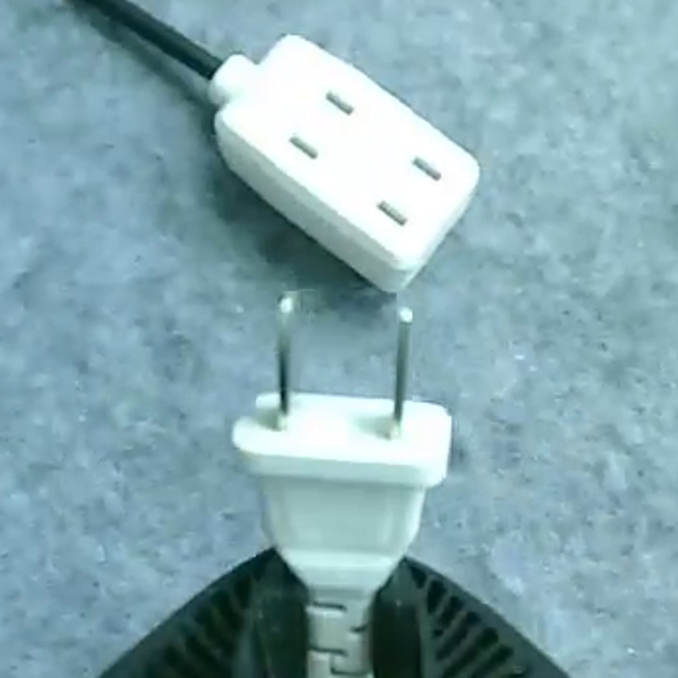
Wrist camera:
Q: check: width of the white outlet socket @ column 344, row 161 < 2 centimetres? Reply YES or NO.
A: NO.
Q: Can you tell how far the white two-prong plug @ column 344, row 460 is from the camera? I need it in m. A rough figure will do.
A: 0.11
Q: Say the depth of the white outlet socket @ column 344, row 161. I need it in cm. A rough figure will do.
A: 17
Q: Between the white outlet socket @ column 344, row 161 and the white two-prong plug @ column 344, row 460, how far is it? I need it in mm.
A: 83
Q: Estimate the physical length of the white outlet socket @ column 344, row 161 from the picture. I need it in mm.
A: 56
